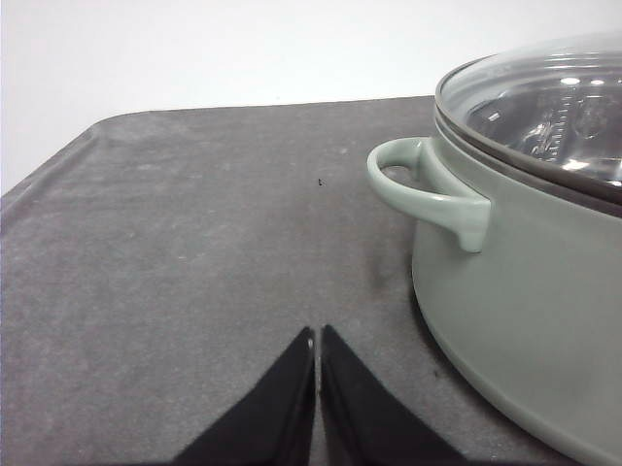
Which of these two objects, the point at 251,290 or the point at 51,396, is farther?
the point at 251,290

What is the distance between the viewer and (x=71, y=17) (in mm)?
660

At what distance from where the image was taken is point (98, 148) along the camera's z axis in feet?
2.02

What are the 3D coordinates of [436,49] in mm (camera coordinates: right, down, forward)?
(177, -287, 693)

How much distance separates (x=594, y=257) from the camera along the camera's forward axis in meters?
0.15

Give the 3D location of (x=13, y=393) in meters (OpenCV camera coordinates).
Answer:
(-0.186, 0.097, 0.264)

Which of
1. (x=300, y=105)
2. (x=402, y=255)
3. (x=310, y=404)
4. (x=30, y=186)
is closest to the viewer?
(x=310, y=404)

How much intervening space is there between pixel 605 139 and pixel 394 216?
173mm

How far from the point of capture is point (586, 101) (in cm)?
30.3

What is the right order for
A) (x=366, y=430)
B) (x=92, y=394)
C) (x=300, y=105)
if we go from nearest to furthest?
(x=366, y=430)
(x=92, y=394)
(x=300, y=105)

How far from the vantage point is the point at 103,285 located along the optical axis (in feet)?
1.14

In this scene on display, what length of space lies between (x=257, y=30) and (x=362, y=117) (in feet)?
0.69

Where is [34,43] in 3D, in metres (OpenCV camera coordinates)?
(-0.442, -0.290, 0.675)

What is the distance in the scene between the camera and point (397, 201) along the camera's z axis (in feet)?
0.62

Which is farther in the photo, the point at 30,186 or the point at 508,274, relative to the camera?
the point at 30,186

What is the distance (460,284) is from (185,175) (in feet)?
1.29

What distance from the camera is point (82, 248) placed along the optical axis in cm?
39.4

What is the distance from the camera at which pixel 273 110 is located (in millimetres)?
721

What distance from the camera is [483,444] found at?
22.2 cm

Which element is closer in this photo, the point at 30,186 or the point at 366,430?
the point at 366,430

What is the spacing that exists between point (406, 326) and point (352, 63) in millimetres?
525

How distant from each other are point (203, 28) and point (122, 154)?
23.8cm

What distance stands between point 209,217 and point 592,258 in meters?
0.34
